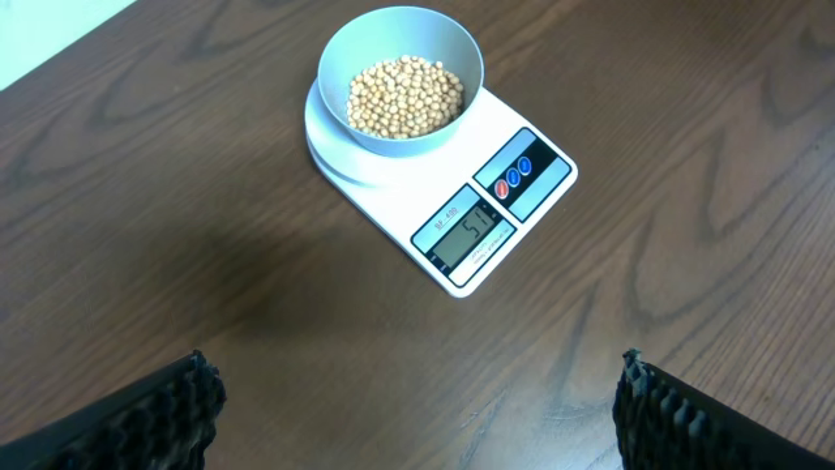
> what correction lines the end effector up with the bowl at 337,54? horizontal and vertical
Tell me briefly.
Just 63mm left and 55mm up.
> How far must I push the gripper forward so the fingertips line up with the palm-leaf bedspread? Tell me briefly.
I don't see any palm-leaf bedspread in this image.
